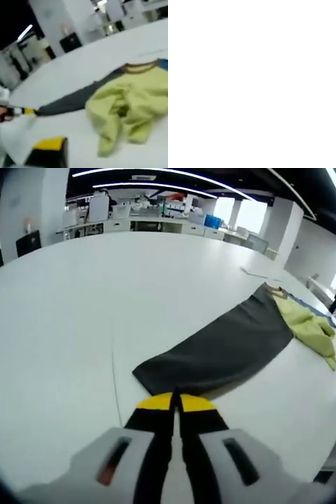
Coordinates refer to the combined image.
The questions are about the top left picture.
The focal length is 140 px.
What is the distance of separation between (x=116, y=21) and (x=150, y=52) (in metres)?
2.15

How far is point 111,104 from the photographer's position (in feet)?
1.08

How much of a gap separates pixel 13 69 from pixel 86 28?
3.96m

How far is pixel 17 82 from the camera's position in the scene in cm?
545.4

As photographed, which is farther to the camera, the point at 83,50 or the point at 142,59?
the point at 83,50

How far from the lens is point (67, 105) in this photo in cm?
53.5

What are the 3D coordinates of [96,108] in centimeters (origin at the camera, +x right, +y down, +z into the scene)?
(2.9, 5.9, 33.8)

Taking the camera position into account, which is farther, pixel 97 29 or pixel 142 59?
pixel 97 29

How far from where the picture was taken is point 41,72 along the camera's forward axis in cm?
148.5

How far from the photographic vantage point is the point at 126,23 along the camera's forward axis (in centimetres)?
225.2

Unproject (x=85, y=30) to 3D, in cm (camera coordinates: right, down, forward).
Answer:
(-1.3, -116.3, 298.1)

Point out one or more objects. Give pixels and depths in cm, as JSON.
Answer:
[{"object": "garment", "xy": [130, 99], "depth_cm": 27.6}]

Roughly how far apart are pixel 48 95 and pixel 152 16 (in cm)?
269.2

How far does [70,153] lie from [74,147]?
21 mm

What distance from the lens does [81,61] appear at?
96.2 cm

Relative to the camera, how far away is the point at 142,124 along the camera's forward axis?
0.26 m

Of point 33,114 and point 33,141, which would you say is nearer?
point 33,141

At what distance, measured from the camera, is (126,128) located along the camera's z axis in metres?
0.26
